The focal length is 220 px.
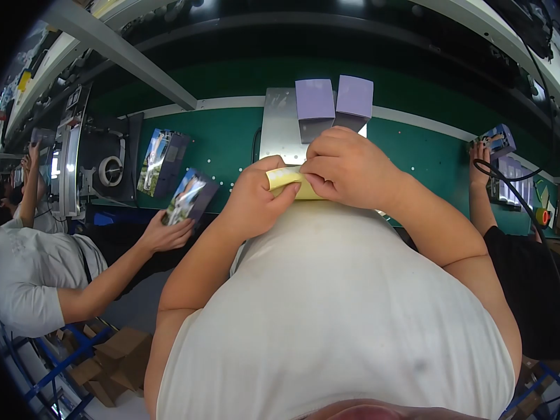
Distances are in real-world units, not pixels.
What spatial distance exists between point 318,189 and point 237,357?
0.211 metres

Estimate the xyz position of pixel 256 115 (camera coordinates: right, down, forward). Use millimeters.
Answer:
(-79, -298, 635)

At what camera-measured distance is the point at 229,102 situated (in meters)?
0.631

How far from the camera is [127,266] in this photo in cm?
43.0

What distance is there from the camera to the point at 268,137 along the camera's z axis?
0.536 metres

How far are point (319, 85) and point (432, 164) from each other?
481 millimetres

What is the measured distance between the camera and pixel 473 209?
42.3cm

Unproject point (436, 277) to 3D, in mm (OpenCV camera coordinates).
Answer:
(178, 78, 192)

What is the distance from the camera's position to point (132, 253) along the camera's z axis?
17.79 inches

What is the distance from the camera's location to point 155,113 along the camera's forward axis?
639mm

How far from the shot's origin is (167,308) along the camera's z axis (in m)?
0.302

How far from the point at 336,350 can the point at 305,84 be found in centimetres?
38.2

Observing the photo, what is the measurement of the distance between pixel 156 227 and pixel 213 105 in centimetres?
42.1

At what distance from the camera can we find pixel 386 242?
26.8 cm

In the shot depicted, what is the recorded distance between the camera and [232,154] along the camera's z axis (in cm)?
63.6

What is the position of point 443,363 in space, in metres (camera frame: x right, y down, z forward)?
(0.140, 0.136, 0.111)

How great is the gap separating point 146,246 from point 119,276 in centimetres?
11.4
